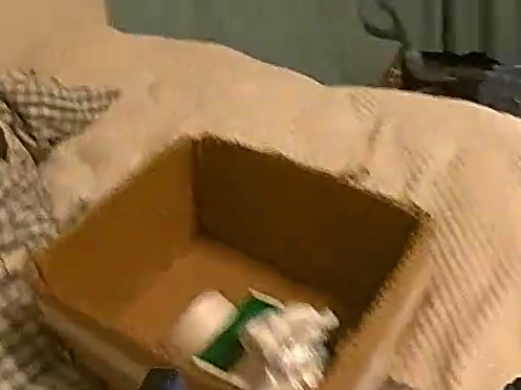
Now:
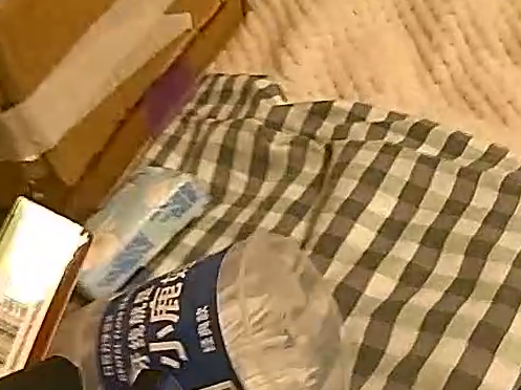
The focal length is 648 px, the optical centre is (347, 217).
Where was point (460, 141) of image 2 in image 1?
out of view
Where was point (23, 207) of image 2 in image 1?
out of view
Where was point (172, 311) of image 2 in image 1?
out of view
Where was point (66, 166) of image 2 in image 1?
out of view
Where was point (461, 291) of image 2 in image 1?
out of view
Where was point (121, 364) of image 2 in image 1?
out of view
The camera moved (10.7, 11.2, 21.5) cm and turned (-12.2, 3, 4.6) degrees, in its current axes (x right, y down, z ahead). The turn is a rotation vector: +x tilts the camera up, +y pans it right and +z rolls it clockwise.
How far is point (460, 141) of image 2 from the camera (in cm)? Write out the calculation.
Same point in image 1: out of view, so can't triangulate
Depth ~ 29.8 cm
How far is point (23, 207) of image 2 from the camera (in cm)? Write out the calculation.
Same point in image 1: out of view, so can't triangulate
Depth ~ 19.6 cm
